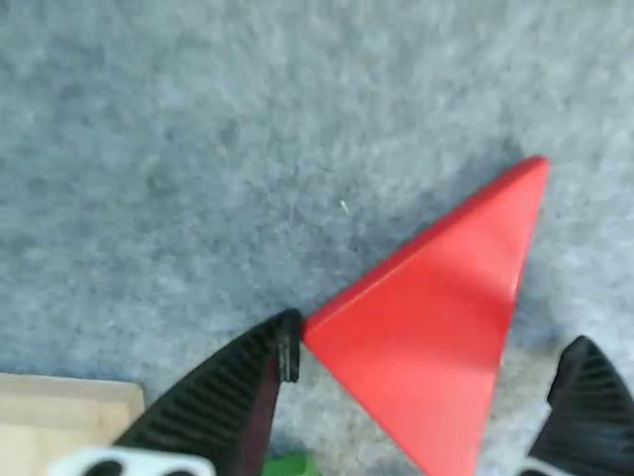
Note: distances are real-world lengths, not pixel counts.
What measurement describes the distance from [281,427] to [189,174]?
0.076m

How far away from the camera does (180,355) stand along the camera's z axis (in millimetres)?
123

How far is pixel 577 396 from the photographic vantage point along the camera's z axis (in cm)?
8.9

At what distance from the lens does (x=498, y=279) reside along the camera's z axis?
0.343ft

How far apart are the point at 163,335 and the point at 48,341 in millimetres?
33

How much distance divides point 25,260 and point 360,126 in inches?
3.66

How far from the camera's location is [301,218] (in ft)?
0.362

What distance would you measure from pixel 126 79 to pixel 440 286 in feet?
0.285

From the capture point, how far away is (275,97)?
102 millimetres

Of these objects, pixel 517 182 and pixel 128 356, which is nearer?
pixel 517 182

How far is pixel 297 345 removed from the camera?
0.111 meters

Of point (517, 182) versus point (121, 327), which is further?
point (121, 327)

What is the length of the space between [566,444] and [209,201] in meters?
0.090

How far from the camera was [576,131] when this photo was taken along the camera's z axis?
0.333 feet

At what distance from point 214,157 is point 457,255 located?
2.43 inches

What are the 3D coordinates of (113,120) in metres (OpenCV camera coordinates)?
(-0.050, -0.028, 0.105)

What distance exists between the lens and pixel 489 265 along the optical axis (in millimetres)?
104

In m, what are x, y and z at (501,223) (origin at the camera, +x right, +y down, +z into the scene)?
(0.039, -0.003, 0.100)

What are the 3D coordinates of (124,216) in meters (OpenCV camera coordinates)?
(-0.051, -0.005, 0.112)

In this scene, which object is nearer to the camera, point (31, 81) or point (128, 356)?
point (31, 81)

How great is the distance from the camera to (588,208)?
107 millimetres
